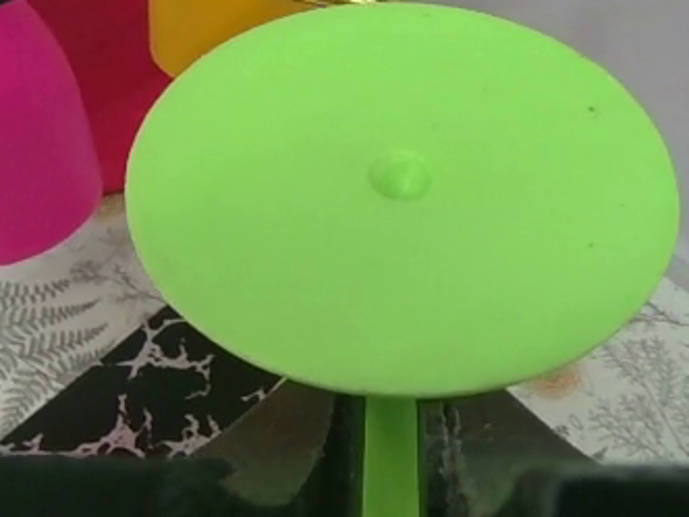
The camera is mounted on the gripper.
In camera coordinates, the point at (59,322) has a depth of 45.2 cm.
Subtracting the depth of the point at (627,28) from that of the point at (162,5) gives -9.1 cm.
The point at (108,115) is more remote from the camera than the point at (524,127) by 40.4 cm.
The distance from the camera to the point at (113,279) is 47.4 cm.
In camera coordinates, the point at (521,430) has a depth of 8.8 cm.
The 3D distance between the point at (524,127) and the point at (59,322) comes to 38.5 cm.
